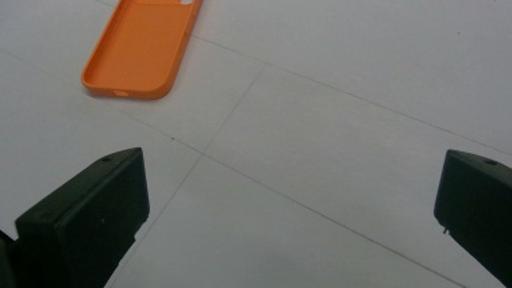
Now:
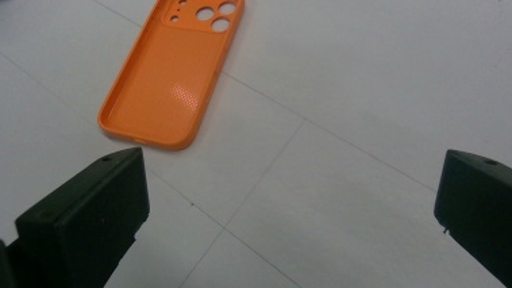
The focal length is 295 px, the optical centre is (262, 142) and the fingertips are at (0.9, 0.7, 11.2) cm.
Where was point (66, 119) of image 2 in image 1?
[51, 85]
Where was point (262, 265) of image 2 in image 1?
[239, 178]
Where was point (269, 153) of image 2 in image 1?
[238, 92]
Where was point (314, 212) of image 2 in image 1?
[280, 132]
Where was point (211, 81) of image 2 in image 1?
[182, 42]
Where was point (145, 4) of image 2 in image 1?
out of view
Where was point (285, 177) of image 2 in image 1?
[253, 109]
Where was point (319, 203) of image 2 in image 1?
[284, 125]
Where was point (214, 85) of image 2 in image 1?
[186, 45]
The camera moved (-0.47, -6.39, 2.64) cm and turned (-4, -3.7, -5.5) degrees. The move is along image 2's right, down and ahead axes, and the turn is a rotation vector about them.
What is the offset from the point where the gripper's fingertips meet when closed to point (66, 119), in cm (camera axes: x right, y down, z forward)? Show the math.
Same point in image 1: (51, 85)
Lens distortion: small
With the camera's turn undone = (51, 85) rotated by (4, 3.7, 5.5) degrees = (82, 47)
Disparity in y = 47 - 119 = -72 px
Pixels from centre = 47 - 142 = -95 px
Depth = (focal length · move down - pixels from centre · move ahead) / disparity = (295 · (-6.39) - (-95) · 2.64) / (-72) = (-1885.05 - (-250.8)) / (-72) = -1634.25 / (-72) = 22.7 cm
Right of the camera ≈ -15.2 cm
Down from the camera ≈ -1.8 cm
Offset = (right, down, depth) - fingertips = (-15.2, -1.8, 22.7) - (0.9, 0.7, 11.2) = (-16.1, -2.5, 11.5) cm
Between the fingers? no
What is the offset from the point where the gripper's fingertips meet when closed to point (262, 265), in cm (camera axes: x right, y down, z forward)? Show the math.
Same point in image 1: (239, 178)
Lens distortion: small
With the camera's turn undone = (239, 178) rotated by (4, 3.7, 5.5) degrees = (256, 156)
Disparity in y = 156 - 265 = -109 px
Pixels from centre = 156 - 142 = 14 px
Depth = (focal length · move down - pixels from centre · move ahead) / disparity = (295 · (-6.39) - 14 · 2.64) / (-109) = (-1885.05 - 36.96) / (-109) = -1922.01 / (-109) = 17.6 cm
Right of the camera = (x - centre x) · depth / focal length = (262 - 262) · 17.6 / 295 = 0.0 cm
Down from the camera = (y - centre y) · depth / focal length = (265 - 142) · 17.6 / 295 = 7.3 cm
Offset = (right, down, depth) - fingertips = (0.0, 7.3, 17.6) - (0.9, 0.7, 11.2) = (-0.9, 6.6, 6.4) cm
Between the fingers? no
